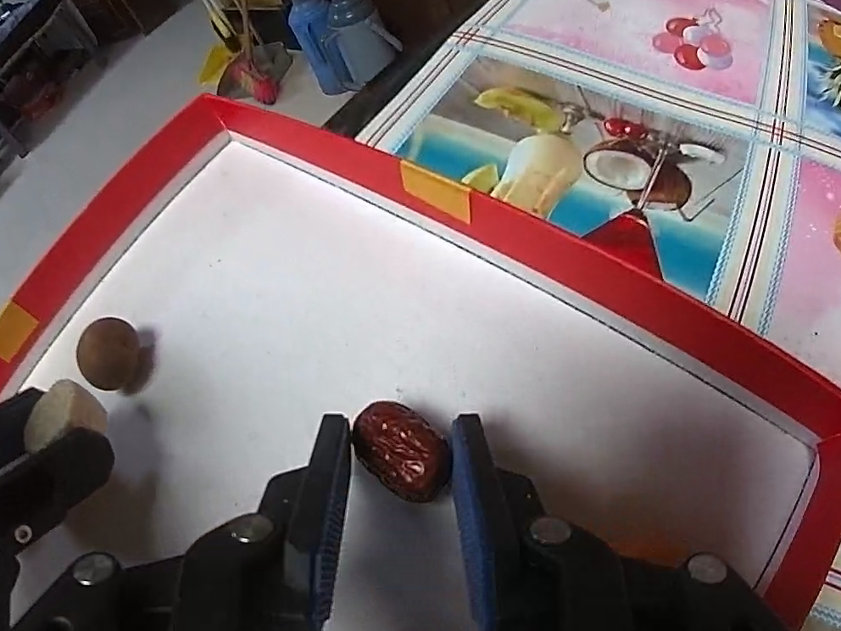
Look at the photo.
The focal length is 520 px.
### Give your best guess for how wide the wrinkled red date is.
1.8 cm.

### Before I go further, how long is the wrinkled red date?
2.7 cm.

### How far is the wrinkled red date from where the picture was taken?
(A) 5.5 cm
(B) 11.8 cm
B

